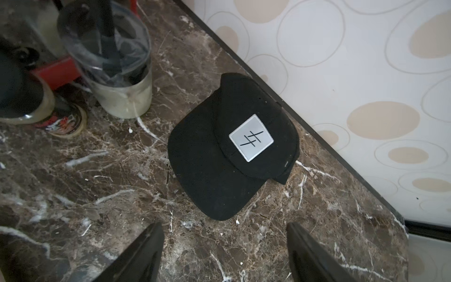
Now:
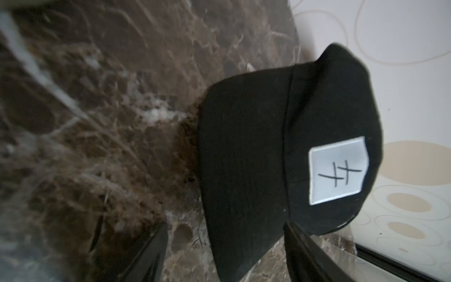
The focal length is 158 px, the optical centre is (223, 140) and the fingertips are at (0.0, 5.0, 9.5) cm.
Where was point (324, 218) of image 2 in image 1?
[266, 165]
